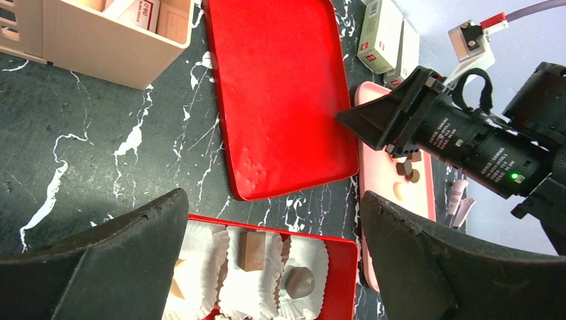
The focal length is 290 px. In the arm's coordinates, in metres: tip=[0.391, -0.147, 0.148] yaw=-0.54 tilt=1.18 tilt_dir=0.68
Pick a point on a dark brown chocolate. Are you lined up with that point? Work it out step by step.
Dark brown chocolate: pixel (252, 239)
Going straight down, the gripper lands at: (178, 203)
Error right in the picture ≈ 0.066 m
Error up in the picture ≈ -0.032 m
Picture right, in the arm's axes = (cos(yaw), sin(yaw)) = (cos(-0.54), sin(-0.54)) = (0.858, -0.514)
Picture up, in the arm's axes = (-sin(yaw), cos(yaw)) = (0.514, 0.858)
Move = error right × picture right + error up × picture up = 0.066 × (0.858, -0.514) + (-0.032) × (0.514, 0.858) = (0.040, -0.061) m
Target = tip + move = (0.391, -0.147) + (0.040, -0.061) = (0.431, -0.208) m
Distance to move = √(0.040² + (-0.061)²) = 0.073 m
Lined up (within 0.02 m)? 0.073 ≥ 0.02, so no
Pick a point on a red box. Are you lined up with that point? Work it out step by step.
Red box: pixel (348, 257)
Going straight down, the gripper lands at: (178, 203)
Error right in the picture ≈ 0.165 m
Error up in the picture ≈ -0.052 m
Picture right, in the arm's axes = (cos(yaw), sin(yaw)) = (cos(-0.54), sin(-0.54)) = (0.858, -0.514)
Picture up, in the arm's axes = (-sin(yaw), cos(yaw)) = (0.514, 0.858)
Move = error right × picture right + error up × picture up = 0.165 × (0.858, -0.514) + (-0.052) × (0.514, 0.858) = (0.115, -0.129) m
Target = tip + move = (0.391, -0.147) + (0.115, -0.129) = (0.506, -0.276) m
Distance to move = √(0.115² + (-0.129)²) = 0.173 m
Lined up (within 0.02 m)? 0.173 ≥ 0.02, so no
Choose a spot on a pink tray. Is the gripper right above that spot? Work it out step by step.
Pink tray: pixel (378, 173)
Going straight down, the gripper lands at: (178, 203)
Error right in the picture ≈ 0.307 m
Error up in the picture ≈ 0.054 m
Picture right, in the arm's axes = (cos(yaw), sin(yaw)) = (cos(-0.54), sin(-0.54)) = (0.858, -0.514)
Picture up, in the arm's axes = (-sin(yaw), cos(yaw)) = (0.514, 0.858)
Move = error right × picture right + error up × picture up = 0.307 × (0.858, -0.514) + 0.054 × (0.514, 0.858) = (0.291, -0.111) m
Target = tip + move = (0.391, -0.147) + (0.291, -0.111) = (0.682, -0.258) m
Distance to move = √(0.291² + (-0.111)²) = 0.311 m
Lined up (within 0.02 m)? 0.311 ≥ 0.02, so no
